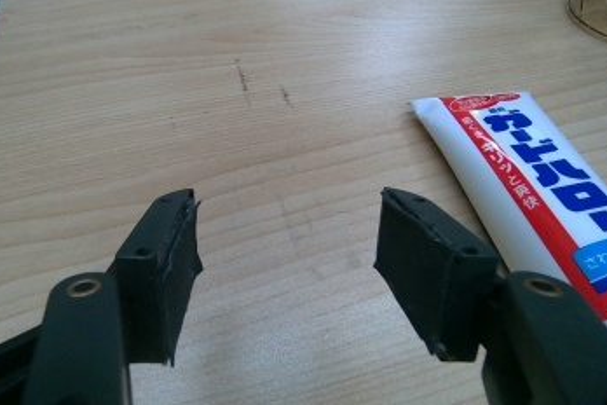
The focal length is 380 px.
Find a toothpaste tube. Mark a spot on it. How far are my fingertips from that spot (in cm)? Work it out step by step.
Where the fingertips would meet: pixel (281, 220), depth ≈ 11.4 cm
Toothpaste tube: pixel (546, 205), depth ≈ 13.1 cm
Forward = object depth − fingertip depth = 13.1 − 11.4 = 1.7 cm
Right of the fingertips ≈ 9.4 cm
Down from the fingertips ≈ -0.4 cm
Straight-line distance = √(forward² + right² + down²) = √(1.7² + 9.4² + (-0.4)²) = 9.6 cm
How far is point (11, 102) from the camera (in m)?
0.216
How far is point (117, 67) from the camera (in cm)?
23.0
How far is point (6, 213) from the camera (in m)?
0.174
